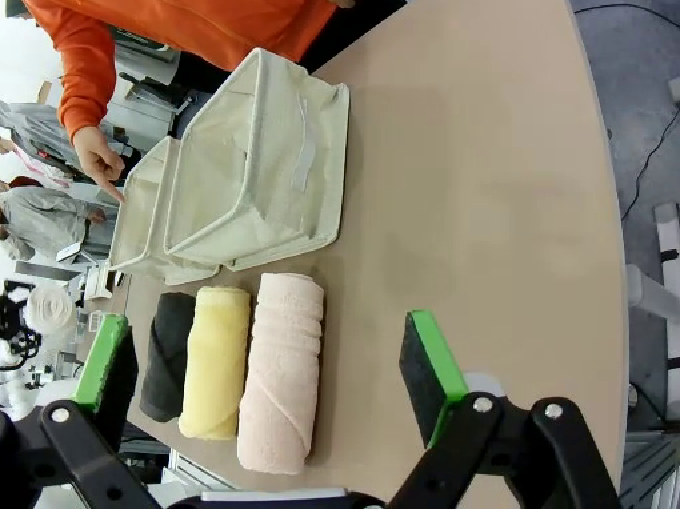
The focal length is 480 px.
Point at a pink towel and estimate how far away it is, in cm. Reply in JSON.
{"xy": [282, 388], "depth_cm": 46.7}
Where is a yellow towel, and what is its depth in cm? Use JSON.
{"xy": [222, 309], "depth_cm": 64.0}
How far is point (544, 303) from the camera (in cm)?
31.3
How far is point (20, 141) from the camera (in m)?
2.606
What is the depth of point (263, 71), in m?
0.542
